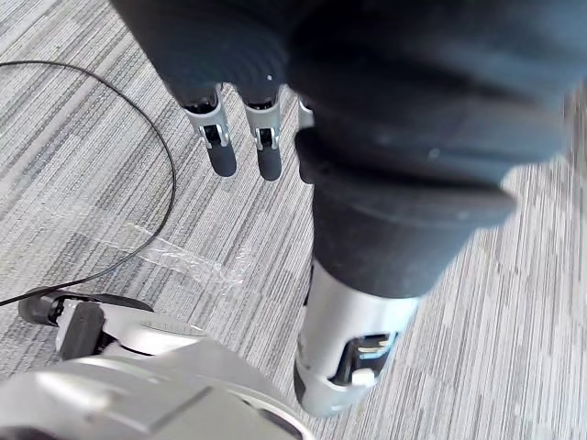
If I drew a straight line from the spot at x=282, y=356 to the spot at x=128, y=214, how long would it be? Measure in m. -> It comes to 0.441 meters.
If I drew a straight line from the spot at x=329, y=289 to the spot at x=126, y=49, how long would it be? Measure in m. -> It comes to 0.721 meters.
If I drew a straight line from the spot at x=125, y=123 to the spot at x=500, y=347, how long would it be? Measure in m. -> It comes to 1.328 meters.
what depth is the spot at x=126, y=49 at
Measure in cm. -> The camera is 58.0 centimeters from the spot at x=126, y=49.
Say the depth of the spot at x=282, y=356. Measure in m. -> About 0.636 meters from the camera.
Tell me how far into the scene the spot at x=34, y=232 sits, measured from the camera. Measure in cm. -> Roughly 47.0 centimeters from the viewpoint.
